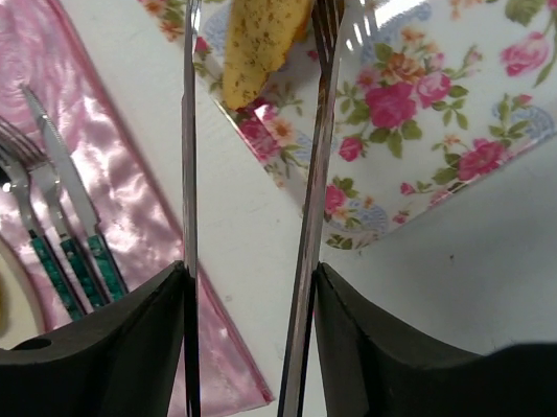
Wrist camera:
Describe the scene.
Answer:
A gripper with slim metal fingers reaches over a white surface, near a yellow, speckled piece on a glossy floral-patterned item. To the left, cutlery with green handles lies on shiny pink fabric. The edge of a pale round item shows at the far left.
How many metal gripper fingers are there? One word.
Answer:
Two
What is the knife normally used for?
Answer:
Cutting food
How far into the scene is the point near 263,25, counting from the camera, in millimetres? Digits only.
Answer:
193
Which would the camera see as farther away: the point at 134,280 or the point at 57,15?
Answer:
point at 134,280
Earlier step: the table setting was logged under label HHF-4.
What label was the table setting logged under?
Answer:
The table setting was logged under label HHF-4.
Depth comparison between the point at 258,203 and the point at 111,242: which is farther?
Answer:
point at 111,242
